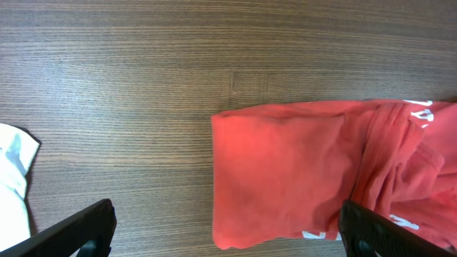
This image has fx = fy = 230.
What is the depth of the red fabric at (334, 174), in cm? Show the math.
Actual size ≈ 15.5 cm
Edge pixels: (334, 100), (335, 238)
Apparent size = sqrt((335 - 334)^2 + (238 - 100)^2) = 138 px
Distance from the camera = focal length * actual size / apparent size = 230 * 15.5 / 138 = 25.8 cm
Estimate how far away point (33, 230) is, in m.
0.22
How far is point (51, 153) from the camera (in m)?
0.22
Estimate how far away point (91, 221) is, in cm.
7.9
